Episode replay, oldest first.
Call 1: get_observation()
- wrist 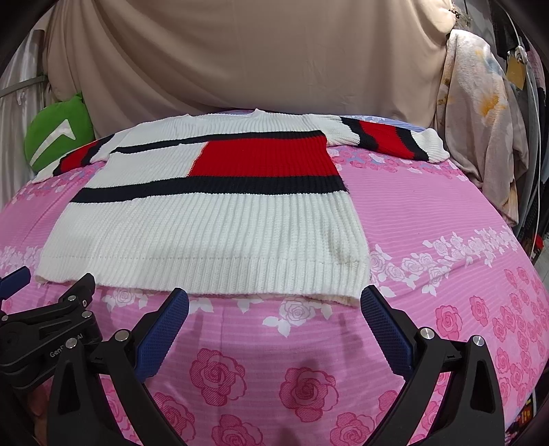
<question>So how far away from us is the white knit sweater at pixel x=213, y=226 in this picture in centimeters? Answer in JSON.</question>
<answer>{"estimate_cm": 19.9}</answer>
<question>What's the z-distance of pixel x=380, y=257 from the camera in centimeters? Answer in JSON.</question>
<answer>{"estimate_cm": 17.9}</answer>
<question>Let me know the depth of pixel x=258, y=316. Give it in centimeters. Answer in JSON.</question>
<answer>{"estimate_cm": 13.4}</answer>
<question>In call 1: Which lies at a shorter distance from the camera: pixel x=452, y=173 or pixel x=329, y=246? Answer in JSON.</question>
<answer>{"estimate": "pixel x=329, y=246"}</answer>
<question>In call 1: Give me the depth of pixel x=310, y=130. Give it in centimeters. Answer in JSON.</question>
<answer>{"estimate_cm": 41.0}</answer>
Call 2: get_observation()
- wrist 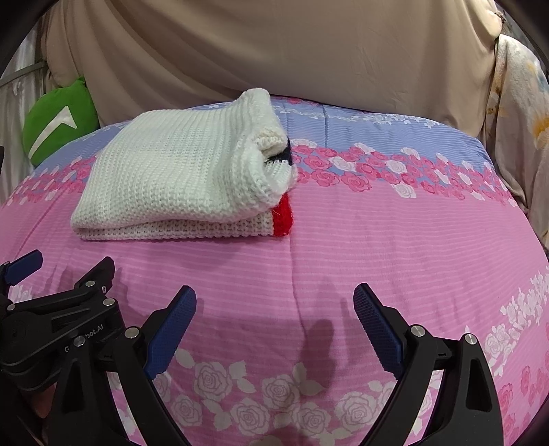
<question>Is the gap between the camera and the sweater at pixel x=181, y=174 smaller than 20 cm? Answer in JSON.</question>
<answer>{"estimate": true}</answer>
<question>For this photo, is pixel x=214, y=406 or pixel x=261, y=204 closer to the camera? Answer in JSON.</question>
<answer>{"estimate": "pixel x=214, y=406"}</answer>
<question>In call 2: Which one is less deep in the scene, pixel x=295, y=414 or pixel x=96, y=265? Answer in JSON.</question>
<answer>{"estimate": "pixel x=295, y=414"}</answer>
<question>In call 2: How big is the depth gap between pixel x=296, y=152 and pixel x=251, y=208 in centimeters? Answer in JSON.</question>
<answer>{"estimate_cm": 14.1}</answer>
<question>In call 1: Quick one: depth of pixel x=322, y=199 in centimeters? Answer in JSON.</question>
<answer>{"estimate_cm": 23.6}</answer>
